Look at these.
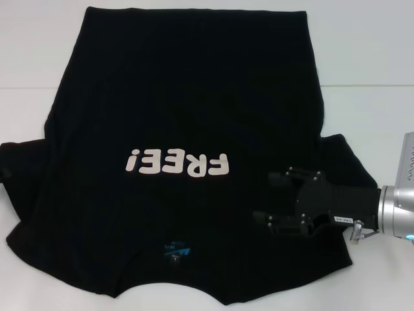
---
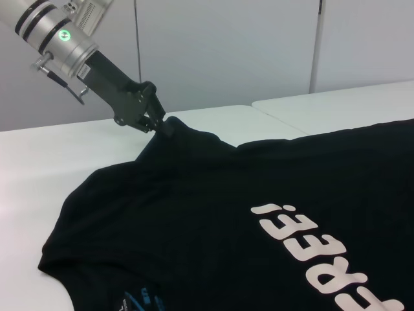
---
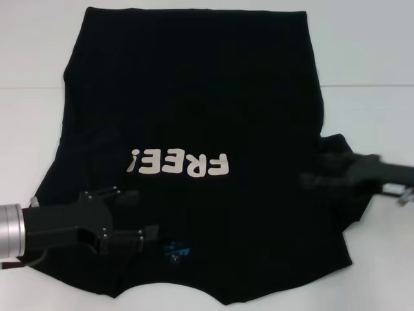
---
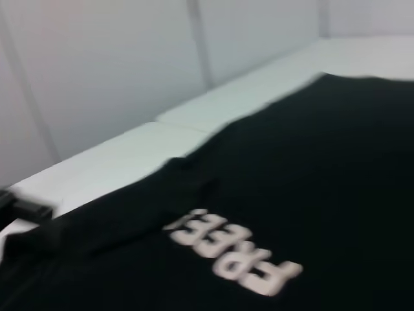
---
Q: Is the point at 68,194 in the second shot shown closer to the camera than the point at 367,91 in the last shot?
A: Yes.
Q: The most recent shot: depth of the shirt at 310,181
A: About 47.3 centimeters.
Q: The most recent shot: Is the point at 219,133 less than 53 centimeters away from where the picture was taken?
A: No.
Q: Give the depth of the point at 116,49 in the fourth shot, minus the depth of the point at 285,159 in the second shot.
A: 30.7 centimeters.
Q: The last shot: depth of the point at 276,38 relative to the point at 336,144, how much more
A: About 52.8 centimeters.
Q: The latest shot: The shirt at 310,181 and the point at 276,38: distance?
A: About 69.2 centimeters.
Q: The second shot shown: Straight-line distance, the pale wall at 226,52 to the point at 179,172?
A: About 44.5 centimeters.
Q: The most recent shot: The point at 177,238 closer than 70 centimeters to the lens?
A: Yes.
